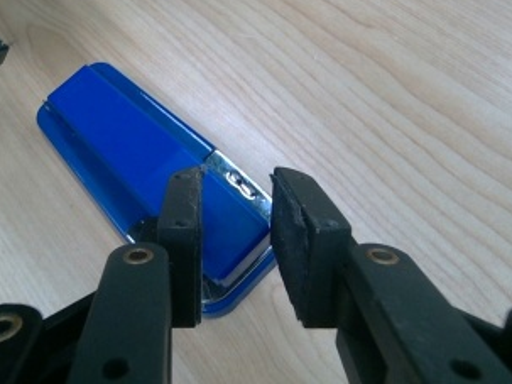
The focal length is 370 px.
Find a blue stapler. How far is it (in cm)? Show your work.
Position in the image: (124, 142)
Edge pixels: (117, 226), (203, 138)
Apparent span = sqrt((203 - 117)^2 + (226 - 138)^2) = 123 px
Physical span ≈ 5.3 cm
Depth = focal length * physical span / apparent span = 370 * 5.3 / 123 = 15.9 cm
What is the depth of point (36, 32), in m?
0.217
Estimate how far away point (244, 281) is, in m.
0.146
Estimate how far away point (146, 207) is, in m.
0.147
